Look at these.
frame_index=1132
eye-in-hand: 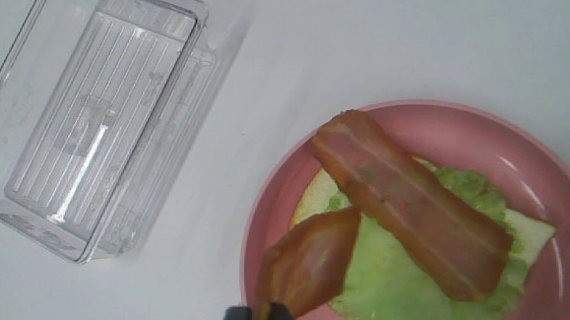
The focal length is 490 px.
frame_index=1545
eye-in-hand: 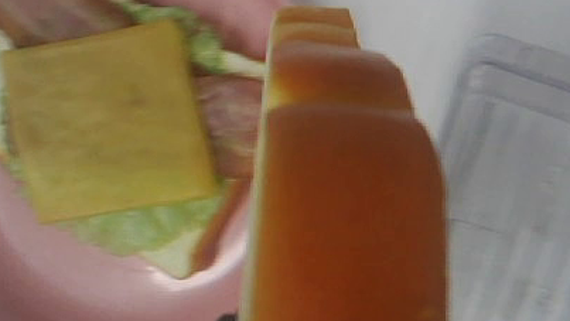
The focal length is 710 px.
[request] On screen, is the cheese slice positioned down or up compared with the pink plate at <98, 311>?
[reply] Up.
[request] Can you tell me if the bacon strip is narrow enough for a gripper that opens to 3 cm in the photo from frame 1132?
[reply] No.
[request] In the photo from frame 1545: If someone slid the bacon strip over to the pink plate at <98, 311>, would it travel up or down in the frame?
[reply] Down.
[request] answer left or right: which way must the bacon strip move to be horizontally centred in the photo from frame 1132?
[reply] Left.
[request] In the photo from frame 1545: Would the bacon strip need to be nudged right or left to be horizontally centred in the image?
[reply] Right.
